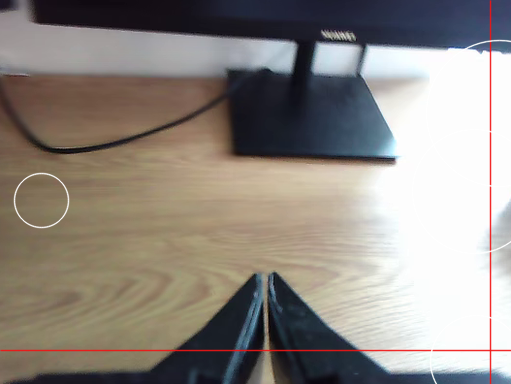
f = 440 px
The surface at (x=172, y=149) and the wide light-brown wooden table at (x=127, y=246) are 5.2 inches apart.
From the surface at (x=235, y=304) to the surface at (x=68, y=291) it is 9.5 inches.
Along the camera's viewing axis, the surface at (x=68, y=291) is 12.2 inches out.
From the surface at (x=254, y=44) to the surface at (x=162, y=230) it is 11.8 inches.
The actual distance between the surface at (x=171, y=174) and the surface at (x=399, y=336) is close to 9.4 inches.
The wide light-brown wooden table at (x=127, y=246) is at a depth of 13.6 inches.
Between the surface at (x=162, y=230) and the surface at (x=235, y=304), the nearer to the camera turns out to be the surface at (x=235, y=304).
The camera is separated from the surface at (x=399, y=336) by 12.4 inches.
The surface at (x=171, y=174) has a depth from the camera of 16.3 inches.
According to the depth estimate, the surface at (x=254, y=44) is 21.8 inches from the camera.
